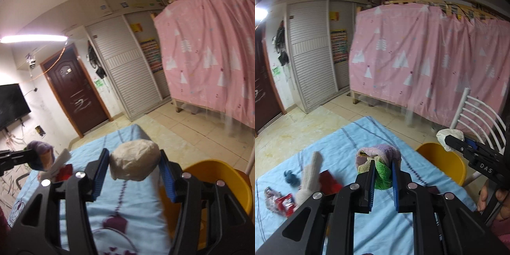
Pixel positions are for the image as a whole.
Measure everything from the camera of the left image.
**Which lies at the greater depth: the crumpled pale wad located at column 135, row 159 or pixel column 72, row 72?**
pixel column 72, row 72

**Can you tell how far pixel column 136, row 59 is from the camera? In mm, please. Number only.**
1897

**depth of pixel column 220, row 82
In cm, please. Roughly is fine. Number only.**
81

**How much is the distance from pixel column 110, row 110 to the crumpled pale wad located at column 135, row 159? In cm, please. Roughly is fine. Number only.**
271

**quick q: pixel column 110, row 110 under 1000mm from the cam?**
No

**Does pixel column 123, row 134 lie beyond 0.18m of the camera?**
Yes

